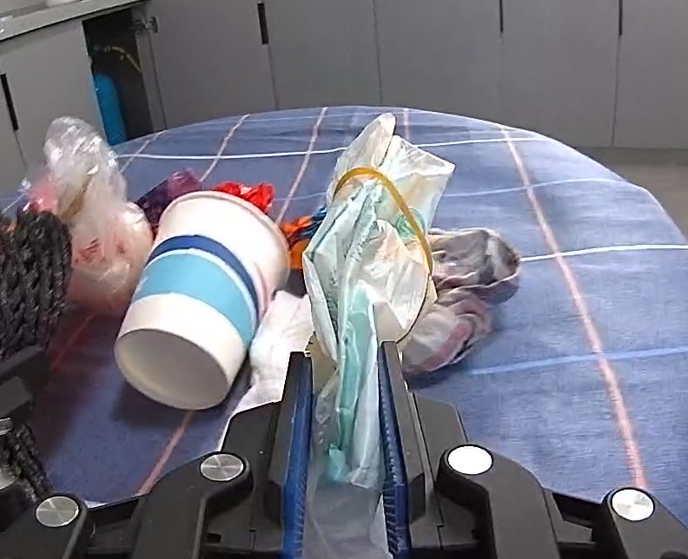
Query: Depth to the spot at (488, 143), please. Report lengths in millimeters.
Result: About 443 millimeters.
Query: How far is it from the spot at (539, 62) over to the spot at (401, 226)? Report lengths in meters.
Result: About 1.772 meters.
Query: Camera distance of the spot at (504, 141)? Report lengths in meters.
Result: It's 0.442 meters away.
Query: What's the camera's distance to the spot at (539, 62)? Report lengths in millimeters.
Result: It's 1631 millimeters away.
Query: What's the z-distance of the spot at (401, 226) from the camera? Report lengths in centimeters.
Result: Around 14.5 centimeters.
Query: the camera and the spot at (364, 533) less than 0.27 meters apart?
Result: Yes.
